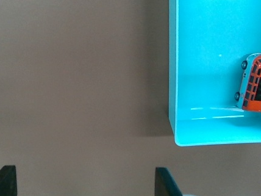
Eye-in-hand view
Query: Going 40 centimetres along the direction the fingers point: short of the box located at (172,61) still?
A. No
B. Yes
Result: A
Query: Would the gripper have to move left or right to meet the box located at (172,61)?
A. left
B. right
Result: B
